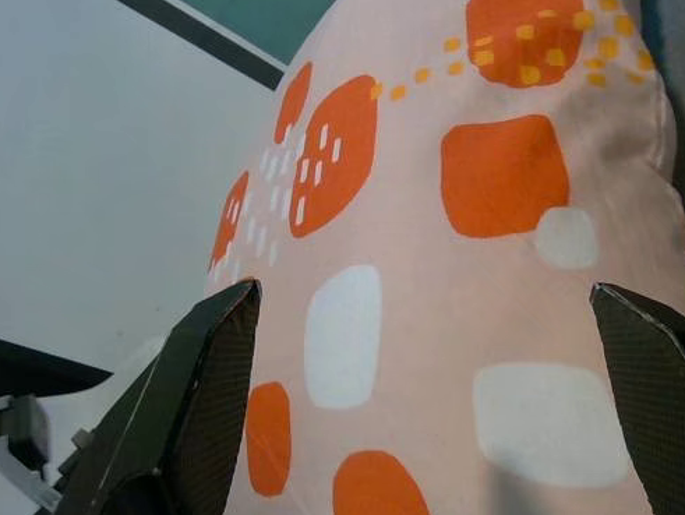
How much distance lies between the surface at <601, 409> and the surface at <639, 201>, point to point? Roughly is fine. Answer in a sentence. The vector from the surface at <601, 409> to the surface at <639, 201> has a length of 3 in.
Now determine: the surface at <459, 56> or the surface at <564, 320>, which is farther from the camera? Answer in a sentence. Depth comparison of the surface at <459, 56> and the surface at <564, 320>: the farther is the surface at <459, 56>.
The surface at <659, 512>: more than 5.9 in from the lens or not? no
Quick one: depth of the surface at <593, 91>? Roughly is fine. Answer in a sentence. Measured from the camera, the surface at <593, 91> is 8 in away.
